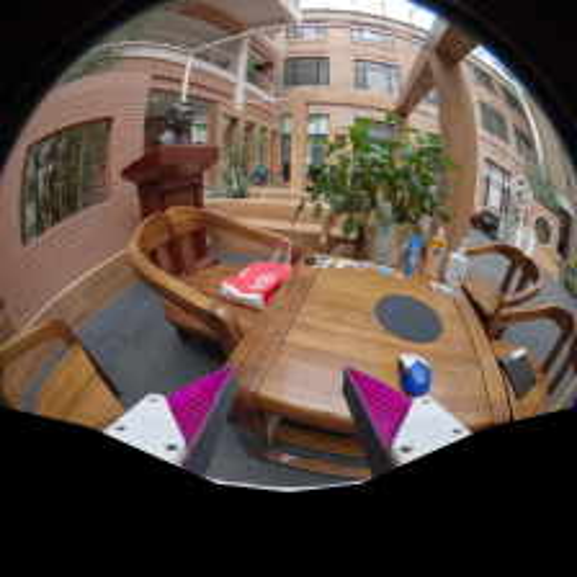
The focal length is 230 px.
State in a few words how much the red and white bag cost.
Can't tell from the photo.

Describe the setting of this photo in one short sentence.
It is a courtyard-like seating area with wooden furniture, surrounded by brick walls.

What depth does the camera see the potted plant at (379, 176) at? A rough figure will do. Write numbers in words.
Forty inches.

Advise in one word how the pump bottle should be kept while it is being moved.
Upright

